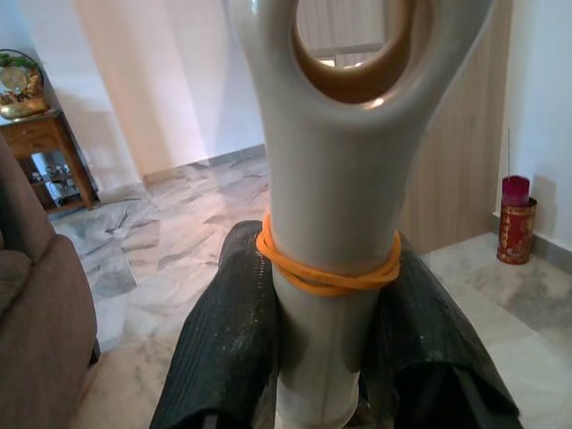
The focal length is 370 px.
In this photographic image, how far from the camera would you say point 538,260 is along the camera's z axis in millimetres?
1248

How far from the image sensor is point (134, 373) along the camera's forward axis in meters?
1.102

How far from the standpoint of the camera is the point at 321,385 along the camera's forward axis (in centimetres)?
7.7

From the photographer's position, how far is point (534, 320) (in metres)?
1.023

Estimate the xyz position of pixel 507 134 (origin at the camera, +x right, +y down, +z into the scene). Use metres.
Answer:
(0.758, -0.270, 1.255)

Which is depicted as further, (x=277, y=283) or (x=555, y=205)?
(x=555, y=205)

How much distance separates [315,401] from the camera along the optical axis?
0.267 feet

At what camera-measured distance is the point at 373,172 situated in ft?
0.203

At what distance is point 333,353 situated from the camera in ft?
0.229

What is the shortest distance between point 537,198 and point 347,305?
4.638 ft

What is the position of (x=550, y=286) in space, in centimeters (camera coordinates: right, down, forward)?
(81.7, 23.2, 112.9)

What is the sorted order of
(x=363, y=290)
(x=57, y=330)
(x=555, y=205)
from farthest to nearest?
(x=555, y=205)
(x=57, y=330)
(x=363, y=290)

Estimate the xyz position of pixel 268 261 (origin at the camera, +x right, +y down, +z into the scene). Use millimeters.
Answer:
(-4, 9, 70)

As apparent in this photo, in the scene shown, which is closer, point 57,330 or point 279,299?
point 279,299

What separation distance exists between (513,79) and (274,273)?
1401 mm

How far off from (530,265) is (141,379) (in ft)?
4.282

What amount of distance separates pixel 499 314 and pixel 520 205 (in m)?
0.358

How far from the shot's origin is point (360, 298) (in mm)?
62

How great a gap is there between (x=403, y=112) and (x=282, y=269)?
0.108ft

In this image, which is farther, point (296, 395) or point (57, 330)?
point (57, 330)

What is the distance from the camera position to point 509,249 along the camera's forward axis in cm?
122.9

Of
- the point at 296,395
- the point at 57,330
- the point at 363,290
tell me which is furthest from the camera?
the point at 57,330

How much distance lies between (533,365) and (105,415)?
112.6 cm
